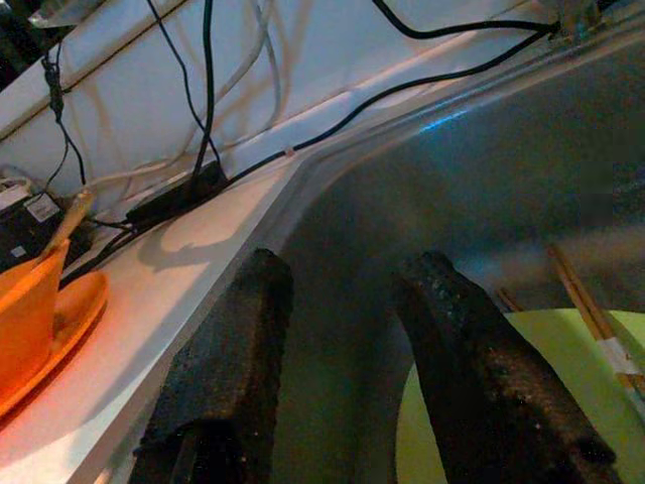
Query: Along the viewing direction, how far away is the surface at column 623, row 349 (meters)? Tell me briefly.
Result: The depth is 0.258m.
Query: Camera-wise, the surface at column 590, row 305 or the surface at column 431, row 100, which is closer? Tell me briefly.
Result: Looks like the surface at column 590, row 305.
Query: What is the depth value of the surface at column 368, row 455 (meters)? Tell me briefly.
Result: I'd say 0.277m.
